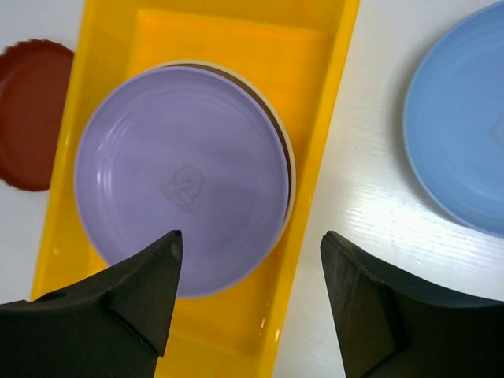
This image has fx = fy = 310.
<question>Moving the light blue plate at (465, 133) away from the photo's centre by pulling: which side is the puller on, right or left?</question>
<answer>right</answer>
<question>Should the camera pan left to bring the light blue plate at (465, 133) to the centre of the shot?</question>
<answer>no</answer>
